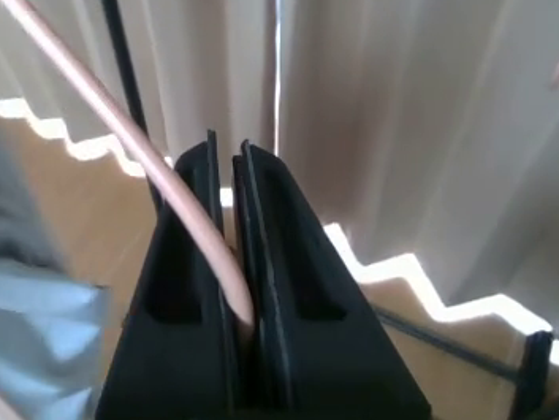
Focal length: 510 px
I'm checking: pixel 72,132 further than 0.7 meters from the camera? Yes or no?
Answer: yes
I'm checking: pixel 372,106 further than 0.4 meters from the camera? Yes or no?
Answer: yes
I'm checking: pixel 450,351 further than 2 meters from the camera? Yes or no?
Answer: no
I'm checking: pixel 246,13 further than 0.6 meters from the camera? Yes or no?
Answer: yes
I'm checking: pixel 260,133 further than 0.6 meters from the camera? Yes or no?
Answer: yes
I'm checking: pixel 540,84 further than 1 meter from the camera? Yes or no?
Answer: no
